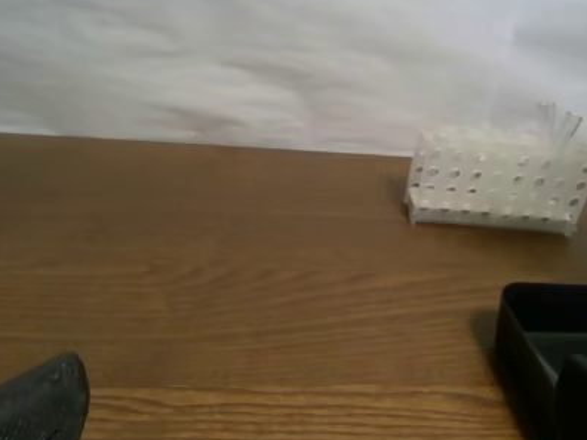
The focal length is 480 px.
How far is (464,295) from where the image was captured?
0.41 m

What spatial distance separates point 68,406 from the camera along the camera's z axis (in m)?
0.10

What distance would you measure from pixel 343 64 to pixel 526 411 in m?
0.43

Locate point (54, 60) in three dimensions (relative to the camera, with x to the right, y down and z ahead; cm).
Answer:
(-28.3, -19.0, 57.5)

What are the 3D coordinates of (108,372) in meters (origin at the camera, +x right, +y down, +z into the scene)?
(-0.118, 0.098, 0.317)

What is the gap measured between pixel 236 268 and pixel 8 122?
405 mm

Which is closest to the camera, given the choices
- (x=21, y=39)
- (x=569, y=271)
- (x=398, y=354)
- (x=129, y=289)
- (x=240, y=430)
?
(x=240, y=430)

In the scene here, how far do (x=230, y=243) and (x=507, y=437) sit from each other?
270 mm

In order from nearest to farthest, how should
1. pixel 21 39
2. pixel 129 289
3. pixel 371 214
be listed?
pixel 129 289, pixel 371 214, pixel 21 39

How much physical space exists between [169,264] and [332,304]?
144 millimetres

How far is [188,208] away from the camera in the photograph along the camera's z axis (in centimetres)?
49.7

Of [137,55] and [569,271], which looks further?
[137,55]

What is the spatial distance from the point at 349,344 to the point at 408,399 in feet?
0.19

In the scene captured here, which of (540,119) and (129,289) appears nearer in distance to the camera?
(129,289)

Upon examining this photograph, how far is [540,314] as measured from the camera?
355 mm

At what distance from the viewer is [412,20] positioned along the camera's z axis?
55.3cm

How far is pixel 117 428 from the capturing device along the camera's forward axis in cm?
28.3

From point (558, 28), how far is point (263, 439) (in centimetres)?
56.6

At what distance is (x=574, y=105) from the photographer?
60.8 centimetres

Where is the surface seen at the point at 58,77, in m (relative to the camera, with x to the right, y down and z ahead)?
(-0.283, -0.172, 0.588)

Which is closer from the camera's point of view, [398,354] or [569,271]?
[398,354]

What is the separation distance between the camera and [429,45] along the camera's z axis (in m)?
0.57

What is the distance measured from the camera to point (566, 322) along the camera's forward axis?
360mm
